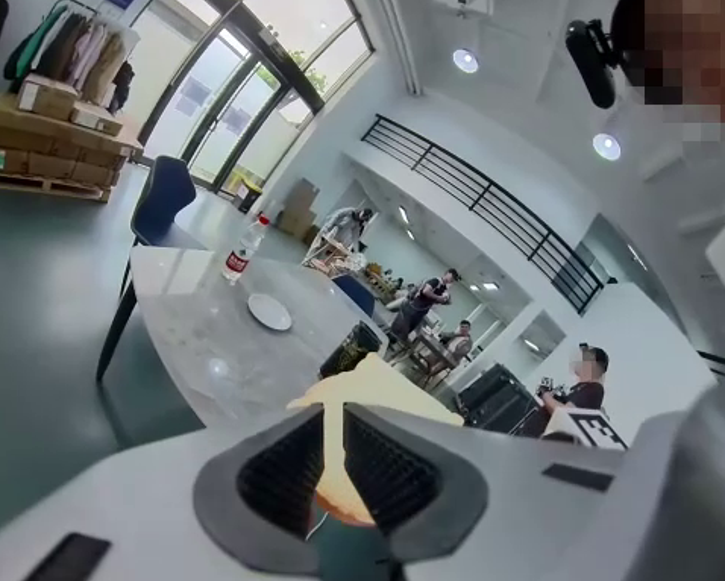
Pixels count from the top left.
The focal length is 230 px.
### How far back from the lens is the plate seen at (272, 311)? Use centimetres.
66.7

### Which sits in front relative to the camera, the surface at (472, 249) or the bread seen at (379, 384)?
bread seen at (379, 384)

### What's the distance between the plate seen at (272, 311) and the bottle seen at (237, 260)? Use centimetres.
19.1

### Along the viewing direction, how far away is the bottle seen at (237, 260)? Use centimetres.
61.4

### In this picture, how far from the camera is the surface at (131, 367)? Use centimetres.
74.5

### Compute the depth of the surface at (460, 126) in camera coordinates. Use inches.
169.1

